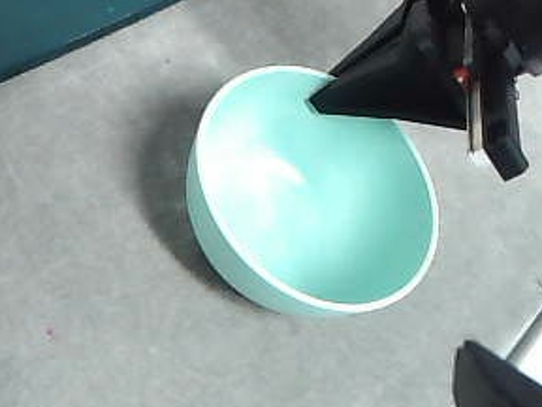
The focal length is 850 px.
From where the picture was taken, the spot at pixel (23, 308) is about 0.35 meters away.
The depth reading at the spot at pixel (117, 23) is 0.43 meters.
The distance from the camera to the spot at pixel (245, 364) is 0.38 meters.
